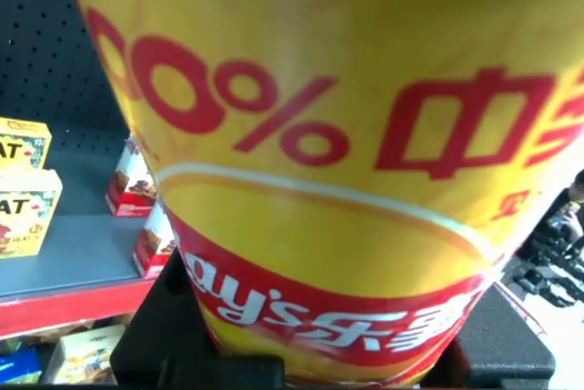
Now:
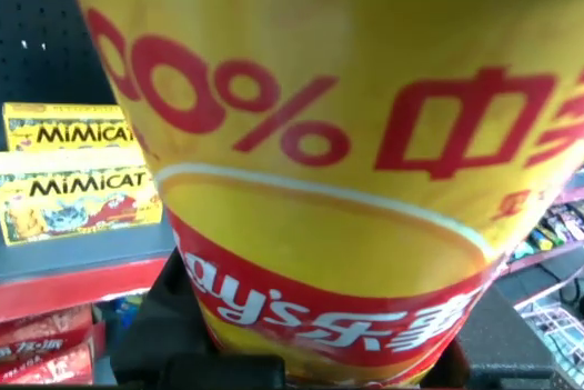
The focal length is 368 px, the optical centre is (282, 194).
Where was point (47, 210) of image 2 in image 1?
out of view
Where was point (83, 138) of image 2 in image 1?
out of view
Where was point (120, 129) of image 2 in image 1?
out of view
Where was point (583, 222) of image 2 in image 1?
hidden
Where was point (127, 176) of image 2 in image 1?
[3, 202]
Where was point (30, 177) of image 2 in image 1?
out of view
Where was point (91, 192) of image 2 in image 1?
out of view
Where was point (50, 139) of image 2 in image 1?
out of view
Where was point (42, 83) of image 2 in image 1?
out of view
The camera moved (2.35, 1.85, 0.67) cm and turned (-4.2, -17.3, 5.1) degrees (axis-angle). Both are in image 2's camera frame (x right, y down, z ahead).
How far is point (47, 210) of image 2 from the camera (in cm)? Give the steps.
In image 1: out of view, so can't triangulate
Depth by eye ≈ 39.9 cm
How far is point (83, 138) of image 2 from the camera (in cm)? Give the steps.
In image 1: out of view, so can't triangulate
Depth by eye ≈ 46.4 cm
